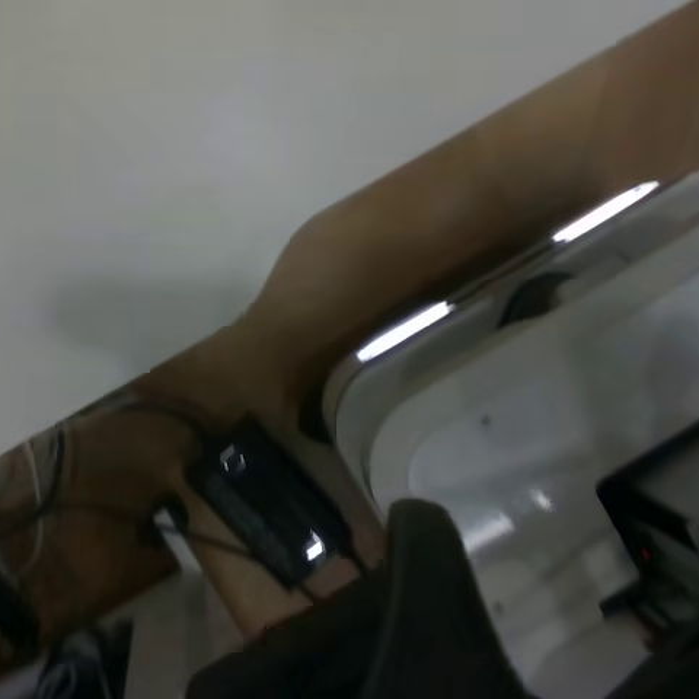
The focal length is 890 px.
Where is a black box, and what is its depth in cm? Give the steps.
Location: (273, 503)
Opposite edges: (215, 443), (323, 561)
Apparent size = √((323 - 215)² + (561 - 443)²) = 160 px
Physical size ≈ 24.5 cm
Depth = focal length · physical size / apparent size = 890 · 24.5 / 160 = 136.3 cm
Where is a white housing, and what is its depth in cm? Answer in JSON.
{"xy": [533, 409], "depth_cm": 73.9}
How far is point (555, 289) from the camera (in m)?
0.825
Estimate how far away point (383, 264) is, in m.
1.312
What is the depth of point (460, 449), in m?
0.745
